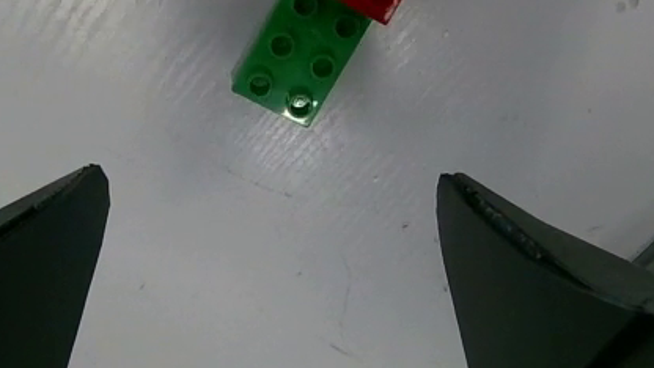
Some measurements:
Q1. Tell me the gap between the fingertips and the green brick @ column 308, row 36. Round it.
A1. 8 cm from the fingertips.

